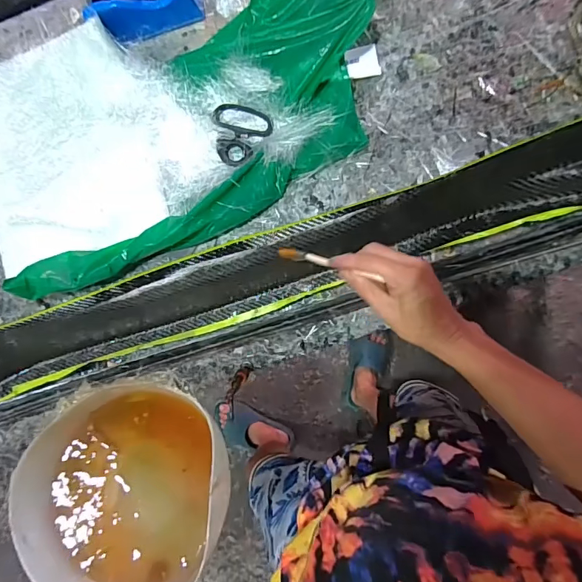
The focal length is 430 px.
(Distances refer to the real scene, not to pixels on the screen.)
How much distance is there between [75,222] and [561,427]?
0.627m

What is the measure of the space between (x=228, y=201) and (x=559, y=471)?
46.5 centimetres

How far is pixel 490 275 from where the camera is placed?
59.0cm

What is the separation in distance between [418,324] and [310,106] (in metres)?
0.356

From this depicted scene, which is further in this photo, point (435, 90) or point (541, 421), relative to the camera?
point (435, 90)

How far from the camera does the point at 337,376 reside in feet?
4.544

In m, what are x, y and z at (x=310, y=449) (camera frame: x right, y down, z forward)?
(0.060, 0.501, 1.388)

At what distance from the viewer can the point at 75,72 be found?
2.028ft

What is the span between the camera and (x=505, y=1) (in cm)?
60.5

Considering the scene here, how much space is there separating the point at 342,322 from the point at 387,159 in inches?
9.35

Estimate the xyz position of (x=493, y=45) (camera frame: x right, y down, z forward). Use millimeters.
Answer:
(279, -340, 606)

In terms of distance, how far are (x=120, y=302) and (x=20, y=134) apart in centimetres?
33.8

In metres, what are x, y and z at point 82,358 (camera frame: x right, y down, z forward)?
(-0.297, 0.095, 0.602)

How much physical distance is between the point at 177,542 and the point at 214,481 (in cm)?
9.6

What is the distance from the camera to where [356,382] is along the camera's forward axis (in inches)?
51.71

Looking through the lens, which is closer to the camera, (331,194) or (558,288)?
(331,194)

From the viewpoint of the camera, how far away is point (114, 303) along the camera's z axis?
533mm

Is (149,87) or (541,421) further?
(149,87)

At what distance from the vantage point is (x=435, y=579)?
0.323 metres

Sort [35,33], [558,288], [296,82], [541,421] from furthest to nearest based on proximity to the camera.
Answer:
[558,288] → [35,33] → [296,82] → [541,421]

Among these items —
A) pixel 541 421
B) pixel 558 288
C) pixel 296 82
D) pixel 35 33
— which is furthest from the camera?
pixel 558 288

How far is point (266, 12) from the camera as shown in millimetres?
579

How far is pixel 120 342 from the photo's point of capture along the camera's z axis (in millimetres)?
605
